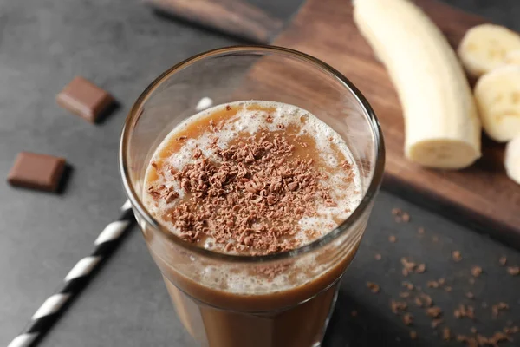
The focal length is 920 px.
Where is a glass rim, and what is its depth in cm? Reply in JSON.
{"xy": [276, 256], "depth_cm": 26.9}
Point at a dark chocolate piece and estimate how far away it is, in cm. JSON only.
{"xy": [36, 171], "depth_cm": 40.2}
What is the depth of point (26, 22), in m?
0.469
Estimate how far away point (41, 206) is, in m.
0.401
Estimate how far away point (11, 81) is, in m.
0.444
